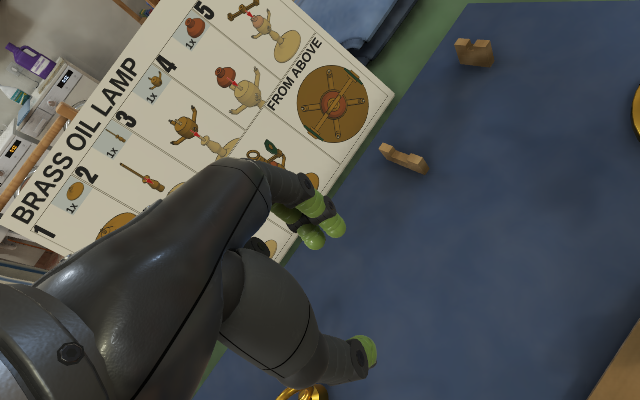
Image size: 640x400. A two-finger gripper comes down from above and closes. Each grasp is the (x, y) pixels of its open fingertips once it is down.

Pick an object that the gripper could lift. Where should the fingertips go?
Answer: [[397, 172], [412, 150]]

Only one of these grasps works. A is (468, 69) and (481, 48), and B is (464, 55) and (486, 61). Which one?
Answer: A

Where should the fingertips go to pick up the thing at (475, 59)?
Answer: [[455, 75], [497, 40]]

